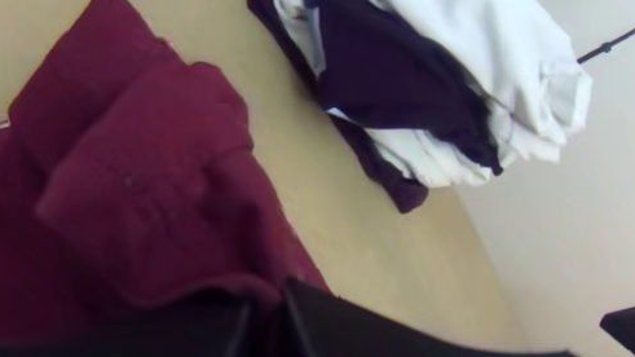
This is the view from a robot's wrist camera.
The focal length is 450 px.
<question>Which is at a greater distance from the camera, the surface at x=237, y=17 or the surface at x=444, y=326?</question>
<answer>the surface at x=444, y=326</answer>
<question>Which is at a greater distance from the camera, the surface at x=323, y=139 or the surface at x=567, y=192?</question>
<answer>the surface at x=567, y=192</answer>
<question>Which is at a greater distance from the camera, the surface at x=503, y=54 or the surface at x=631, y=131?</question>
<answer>the surface at x=631, y=131</answer>
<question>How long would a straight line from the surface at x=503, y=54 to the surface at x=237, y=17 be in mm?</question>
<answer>about 235 millimetres</answer>
